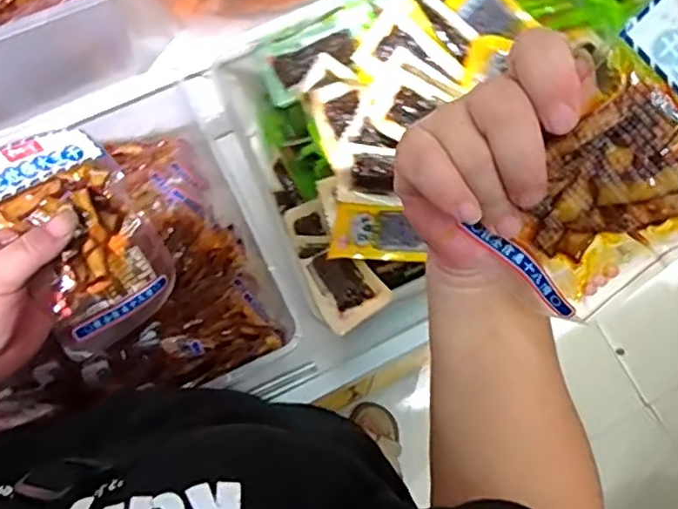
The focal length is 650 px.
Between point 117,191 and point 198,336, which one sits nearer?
point 117,191

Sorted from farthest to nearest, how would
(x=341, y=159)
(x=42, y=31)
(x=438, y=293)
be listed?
(x=341, y=159) > (x=42, y=31) > (x=438, y=293)

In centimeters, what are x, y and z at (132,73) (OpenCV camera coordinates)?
(-20.2, -17.7, 64.0)

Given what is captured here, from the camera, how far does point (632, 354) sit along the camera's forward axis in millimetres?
1384

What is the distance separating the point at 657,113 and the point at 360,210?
0.377 metres

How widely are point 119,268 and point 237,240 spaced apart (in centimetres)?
23.2

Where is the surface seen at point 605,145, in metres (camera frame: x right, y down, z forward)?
(0.096, -0.039, 0.231)

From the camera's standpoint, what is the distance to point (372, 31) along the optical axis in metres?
0.603

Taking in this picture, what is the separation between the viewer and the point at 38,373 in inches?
23.41

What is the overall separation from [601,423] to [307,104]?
106.1cm

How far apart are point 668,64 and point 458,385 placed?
0.587 ft

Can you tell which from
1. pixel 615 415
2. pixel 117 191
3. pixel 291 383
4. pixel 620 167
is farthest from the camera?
pixel 615 415

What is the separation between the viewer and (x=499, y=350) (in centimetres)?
31.3

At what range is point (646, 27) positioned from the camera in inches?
8.42

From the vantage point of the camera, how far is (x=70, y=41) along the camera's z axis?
537 millimetres

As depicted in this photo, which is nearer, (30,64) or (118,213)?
(118,213)

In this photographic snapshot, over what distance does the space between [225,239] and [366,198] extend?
0.490 feet

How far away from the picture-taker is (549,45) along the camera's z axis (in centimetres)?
23.1

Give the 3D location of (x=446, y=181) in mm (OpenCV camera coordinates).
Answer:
(41, -27, 244)

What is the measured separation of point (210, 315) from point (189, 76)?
0.775 ft

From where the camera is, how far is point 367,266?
56.6 cm

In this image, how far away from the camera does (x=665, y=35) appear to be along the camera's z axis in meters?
0.212

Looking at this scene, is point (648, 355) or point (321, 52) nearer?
point (321, 52)
